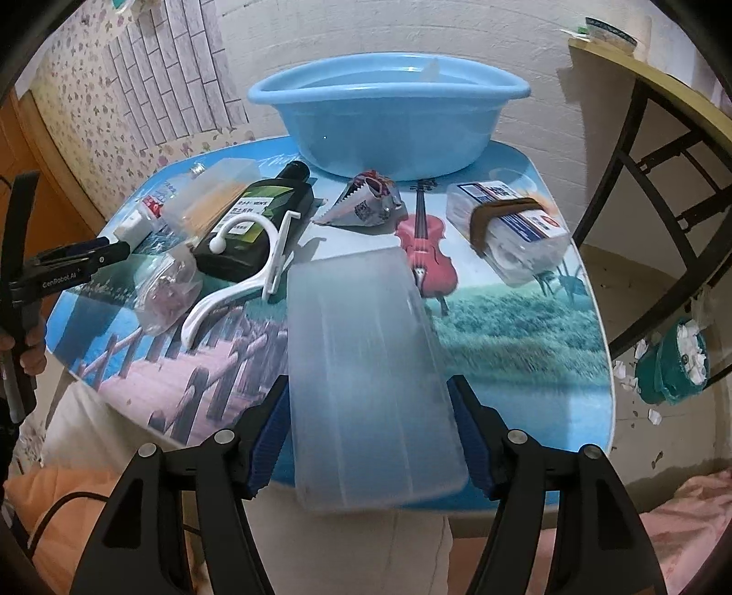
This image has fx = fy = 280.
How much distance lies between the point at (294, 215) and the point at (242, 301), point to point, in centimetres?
6.5 cm
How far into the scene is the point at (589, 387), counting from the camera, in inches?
Its depth is about 4.5 in.
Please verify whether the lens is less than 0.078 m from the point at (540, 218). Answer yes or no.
No
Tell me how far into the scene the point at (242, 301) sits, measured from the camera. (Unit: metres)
Its depth is about 0.164 m.
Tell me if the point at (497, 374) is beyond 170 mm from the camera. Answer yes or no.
No
